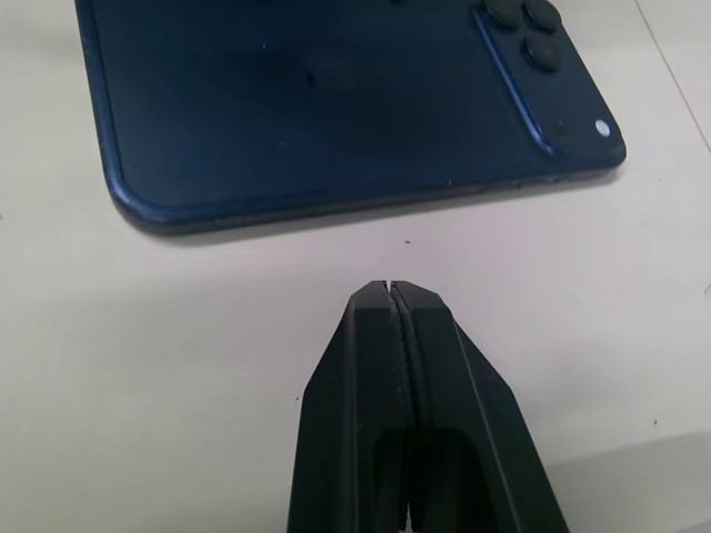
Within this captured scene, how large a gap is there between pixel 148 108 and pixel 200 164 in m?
0.021

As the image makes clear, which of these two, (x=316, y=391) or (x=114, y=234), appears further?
(x=114, y=234)

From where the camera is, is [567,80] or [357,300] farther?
[567,80]

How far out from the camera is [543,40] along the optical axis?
16.2cm

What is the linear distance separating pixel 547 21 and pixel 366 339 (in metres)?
0.159

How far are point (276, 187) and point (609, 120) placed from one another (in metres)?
0.130

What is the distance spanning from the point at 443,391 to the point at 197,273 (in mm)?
72

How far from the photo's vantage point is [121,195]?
105 millimetres

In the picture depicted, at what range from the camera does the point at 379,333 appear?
0.234ft

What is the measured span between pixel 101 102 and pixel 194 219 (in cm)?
3.9

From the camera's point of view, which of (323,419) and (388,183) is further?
(388,183)

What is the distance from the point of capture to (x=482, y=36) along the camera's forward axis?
0.522 ft

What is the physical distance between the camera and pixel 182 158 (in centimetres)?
11.1

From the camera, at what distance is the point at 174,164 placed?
0.110 m

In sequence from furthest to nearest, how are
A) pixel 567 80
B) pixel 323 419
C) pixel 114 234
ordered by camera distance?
pixel 567 80, pixel 114 234, pixel 323 419

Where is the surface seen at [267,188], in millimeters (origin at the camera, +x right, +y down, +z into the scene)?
(-21, -20, 114)

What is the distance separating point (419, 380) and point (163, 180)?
0.081 metres

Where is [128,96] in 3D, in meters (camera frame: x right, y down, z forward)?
(-0.057, -0.044, 0.113)

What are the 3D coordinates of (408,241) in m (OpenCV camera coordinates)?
(0.017, -0.007, 0.128)

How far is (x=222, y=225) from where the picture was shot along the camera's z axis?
0.113 meters

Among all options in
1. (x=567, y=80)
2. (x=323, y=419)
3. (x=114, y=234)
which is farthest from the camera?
(x=567, y=80)

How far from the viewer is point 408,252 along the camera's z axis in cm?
12.7

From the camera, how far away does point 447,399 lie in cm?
6.0
